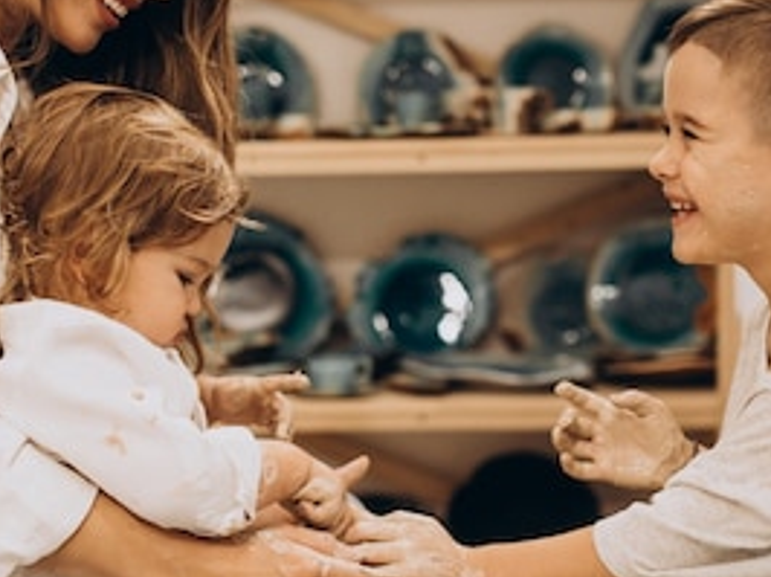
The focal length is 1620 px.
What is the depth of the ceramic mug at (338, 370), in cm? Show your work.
Edges: (304, 371), (373, 371)
True size ~ 12.9 cm
Size in the image = 373 - 304 = 69 px
Distance from the camera = focal length * true size / size in the image = 1620 * 12.9 / 69 = 302.9 cm
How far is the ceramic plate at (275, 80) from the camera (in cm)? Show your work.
Edges: (265, 27), (265, 135)
True size ~ 22.0 cm
Size in the image = 135 - 27 = 108 px
Distance from the camera = focal length * true size / size in the image = 1620 * 22.0 / 108 = 330.0 cm
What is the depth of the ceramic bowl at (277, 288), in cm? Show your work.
Edges: (260, 209), (260, 367)
True size ~ 32.6 cm
Size in the image = 367 - 209 = 158 px
Distance from the camera = focal length * true size / size in the image = 1620 * 32.6 / 158 = 334.3 cm
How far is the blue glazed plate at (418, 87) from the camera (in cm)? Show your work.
Edges: (411, 28), (411, 134)
True size ~ 21.3 cm
Size in the image = 134 - 28 = 106 px
Distance from the camera = focal length * true size / size in the image = 1620 * 21.3 / 106 = 325.5 cm
